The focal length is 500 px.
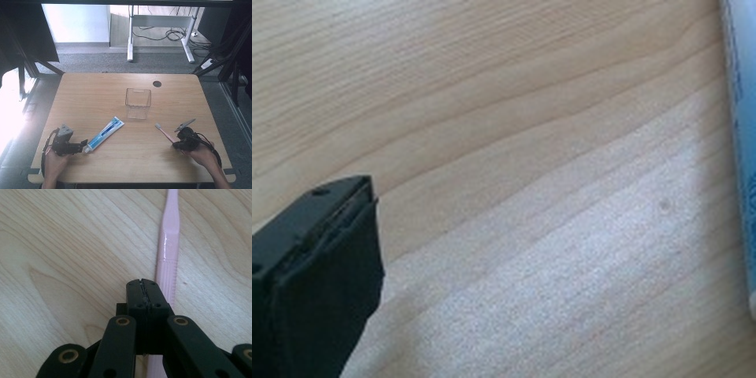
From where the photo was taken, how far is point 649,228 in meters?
0.134

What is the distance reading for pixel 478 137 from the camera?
149mm

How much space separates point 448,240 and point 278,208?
4.6cm

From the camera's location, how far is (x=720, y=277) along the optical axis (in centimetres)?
12.7

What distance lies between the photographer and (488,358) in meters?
0.117

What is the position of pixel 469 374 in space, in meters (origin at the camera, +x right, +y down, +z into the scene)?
(-0.008, 0.043, 0.116)

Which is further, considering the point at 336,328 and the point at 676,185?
the point at 676,185

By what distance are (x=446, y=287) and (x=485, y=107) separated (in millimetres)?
58

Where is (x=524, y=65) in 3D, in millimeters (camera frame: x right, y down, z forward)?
(7, -40, 163)

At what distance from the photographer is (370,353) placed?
118 mm

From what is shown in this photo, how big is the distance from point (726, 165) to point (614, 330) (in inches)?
2.47

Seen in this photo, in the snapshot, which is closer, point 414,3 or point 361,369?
point 361,369

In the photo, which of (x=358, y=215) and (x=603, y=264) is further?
(x=603, y=264)

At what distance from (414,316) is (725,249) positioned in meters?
0.084

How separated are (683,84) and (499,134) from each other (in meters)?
0.063

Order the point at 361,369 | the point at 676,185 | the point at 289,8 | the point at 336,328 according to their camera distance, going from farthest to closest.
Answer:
the point at 289,8, the point at 676,185, the point at 361,369, the point at 336,328

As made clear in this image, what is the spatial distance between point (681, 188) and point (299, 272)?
10.6 cm

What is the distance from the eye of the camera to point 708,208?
0.450ft

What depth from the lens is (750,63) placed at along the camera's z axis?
13.7 centimetres

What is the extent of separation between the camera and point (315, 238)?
7.9 centimetres

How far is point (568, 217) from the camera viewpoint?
13.6cm

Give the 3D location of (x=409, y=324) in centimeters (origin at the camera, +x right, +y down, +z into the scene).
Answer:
(-2.3, 3.3, 12.2)

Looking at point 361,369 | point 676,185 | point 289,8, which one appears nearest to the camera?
point 361,369
